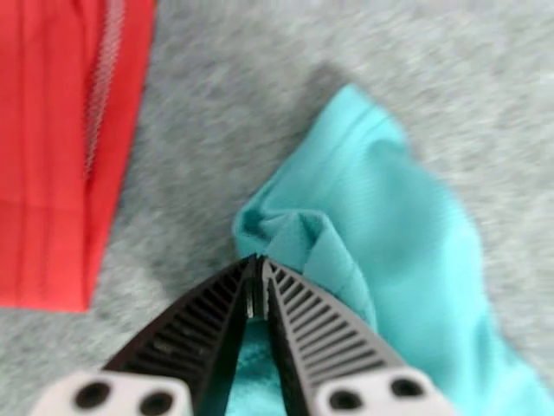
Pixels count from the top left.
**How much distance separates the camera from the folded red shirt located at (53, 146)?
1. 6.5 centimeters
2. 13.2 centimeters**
2

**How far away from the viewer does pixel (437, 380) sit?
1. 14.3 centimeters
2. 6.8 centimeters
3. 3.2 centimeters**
1

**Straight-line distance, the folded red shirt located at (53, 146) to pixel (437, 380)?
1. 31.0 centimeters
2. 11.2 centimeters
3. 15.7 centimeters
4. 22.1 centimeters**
3

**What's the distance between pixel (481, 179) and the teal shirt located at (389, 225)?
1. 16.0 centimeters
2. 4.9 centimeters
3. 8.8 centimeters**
2

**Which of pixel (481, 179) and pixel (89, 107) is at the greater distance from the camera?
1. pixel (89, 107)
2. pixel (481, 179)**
2

